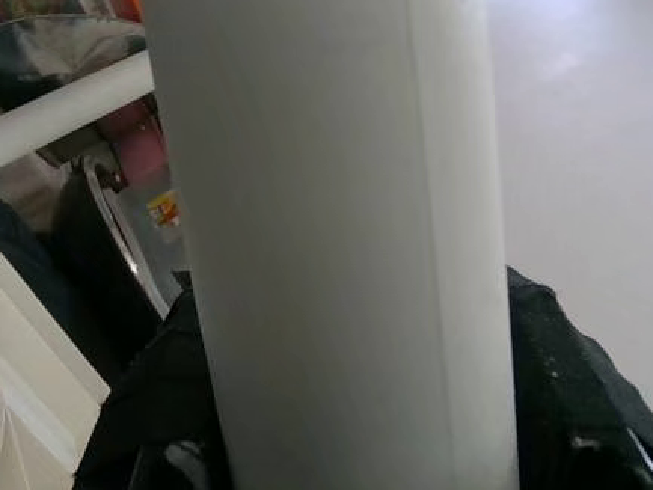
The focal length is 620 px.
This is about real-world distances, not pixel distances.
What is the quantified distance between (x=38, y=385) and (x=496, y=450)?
20.27 inches

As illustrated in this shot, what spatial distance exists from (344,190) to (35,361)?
51.3 centimetres

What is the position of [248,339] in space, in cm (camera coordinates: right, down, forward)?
(-0.7, 0.9, 5.8)

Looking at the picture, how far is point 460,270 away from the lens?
5.6 centimetres

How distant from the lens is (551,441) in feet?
0.208

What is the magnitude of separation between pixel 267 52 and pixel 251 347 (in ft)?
0.088

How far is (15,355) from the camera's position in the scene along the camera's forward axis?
48.2 centimetres

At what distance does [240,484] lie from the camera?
0.064 m

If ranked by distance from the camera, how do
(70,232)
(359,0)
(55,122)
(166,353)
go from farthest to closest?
(70,232)
(55,122)
(166,353)
(359,0)

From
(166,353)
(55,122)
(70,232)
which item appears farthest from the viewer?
(70,232)

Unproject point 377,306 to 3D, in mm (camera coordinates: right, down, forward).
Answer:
(4, 5, 54)

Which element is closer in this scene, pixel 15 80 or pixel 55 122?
pixel 55 122

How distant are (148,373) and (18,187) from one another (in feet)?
3.338

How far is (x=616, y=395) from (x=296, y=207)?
0.130ft

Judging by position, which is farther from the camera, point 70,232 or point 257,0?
point 70,232

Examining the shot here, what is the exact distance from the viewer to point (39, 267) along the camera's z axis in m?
0.687

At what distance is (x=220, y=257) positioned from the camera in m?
0.058

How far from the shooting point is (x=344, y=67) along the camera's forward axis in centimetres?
5.2

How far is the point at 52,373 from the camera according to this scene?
510mm

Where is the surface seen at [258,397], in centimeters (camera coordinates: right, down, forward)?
(-0.6, 1.4, 5.9)

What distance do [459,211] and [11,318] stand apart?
496mm

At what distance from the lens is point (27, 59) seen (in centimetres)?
89.7

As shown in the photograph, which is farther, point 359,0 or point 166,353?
point 166,353
